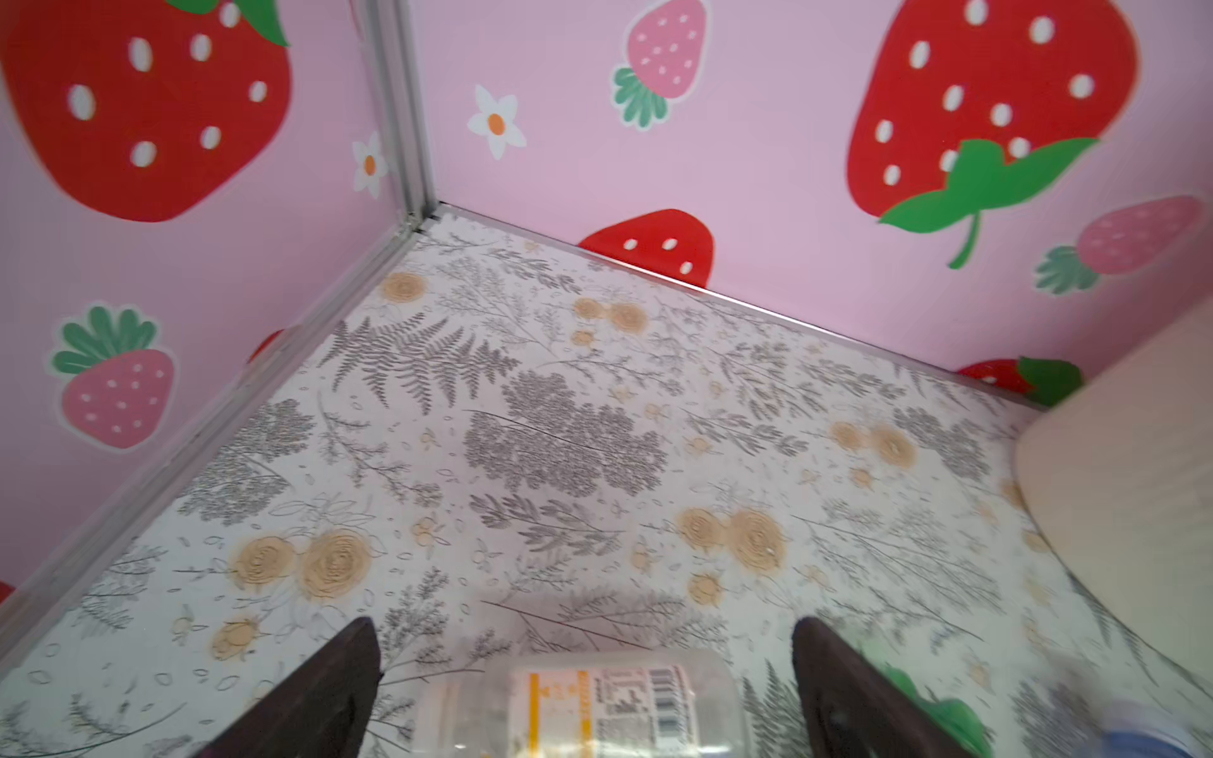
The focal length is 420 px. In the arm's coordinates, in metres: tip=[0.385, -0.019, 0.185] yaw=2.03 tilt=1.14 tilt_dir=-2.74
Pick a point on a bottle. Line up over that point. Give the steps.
Bottle: pixel (646, 703)
Where the gripper would land: (549, 703)
Offset right in the image ≈ 0.045 m
Offset up in the image ≈ 0.000 m
Image right, in the arm's axes = (cos(yaw), sin(yaw)) = (cos(2.03), sin(2.03)) = (-0.443, 0.896)
Image up, in the arm's axes = (-sin(yaw), cos(yaw)) = (-0.896, -0.443)
Move = offset right · image right + offset up · image up = 0.045 · (-0.443, 0.896) + 0.000 · (-0.896, -0.443) = (-0.020, 0.040) m
New position = tip + move = (0.385, -0.019) + (-0.020, 0.040) = (0.365, 0.021) m
Length of the move = √((-0.020)² + 0.040²) = 0.045 m
Already lined up (within 0.02 m)? 0.045 ≥ 0.02, so no
